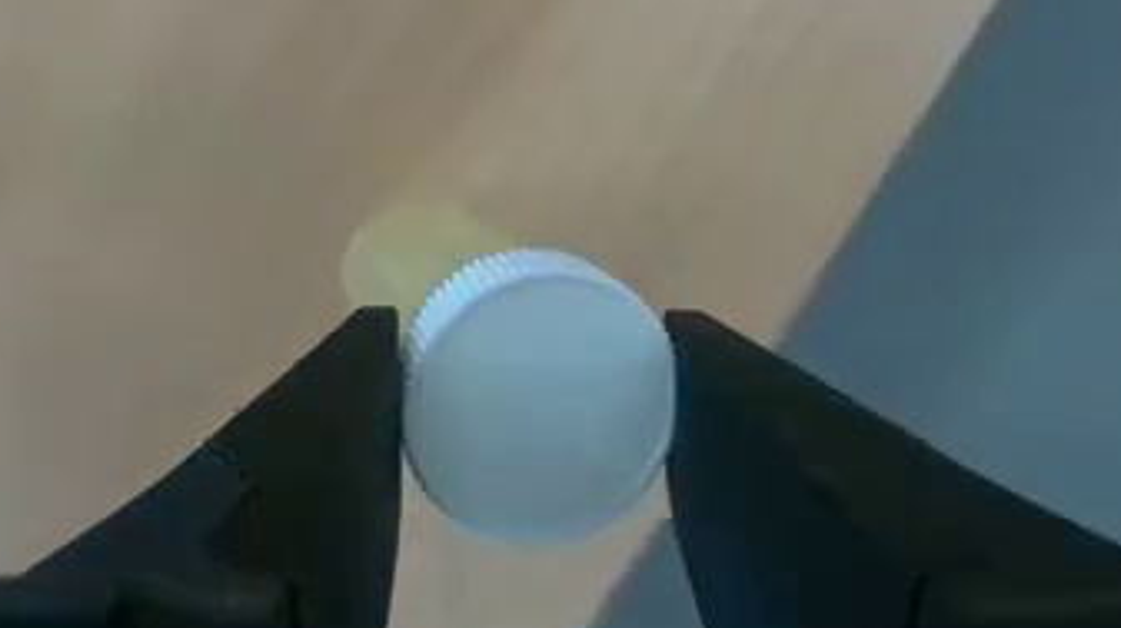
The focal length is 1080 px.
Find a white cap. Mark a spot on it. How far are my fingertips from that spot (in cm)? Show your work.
Where the fingertips would meet: pixel (535, 357), depth ≈ 11.0 cm
White cap: pixel (540, 393), depth ≈ 9.5 cm
Forward = object depth − fingertip depth = 9.5 − 11.0 = -1.5 cm
Right of the fingertips ≈ -0.1 cm
Down from the fingertips ≈ 0.1 cm
Distance = √(forward² + right² + down²) = √((-1.5)² + (-0.1)² + 0.1²) = 1.5 cm
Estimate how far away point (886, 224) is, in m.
0.20
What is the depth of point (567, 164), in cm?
15.9
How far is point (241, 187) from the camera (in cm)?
16.3
